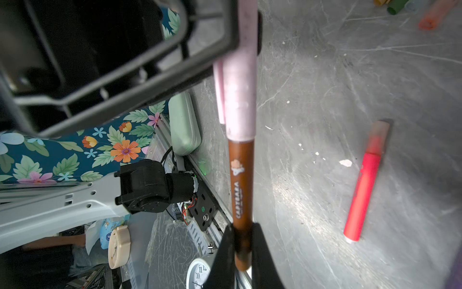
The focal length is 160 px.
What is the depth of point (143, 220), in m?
0.561
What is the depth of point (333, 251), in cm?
20.4
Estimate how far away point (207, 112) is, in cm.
41.1
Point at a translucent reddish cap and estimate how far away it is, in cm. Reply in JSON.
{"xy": [381, 127], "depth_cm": 18.1}
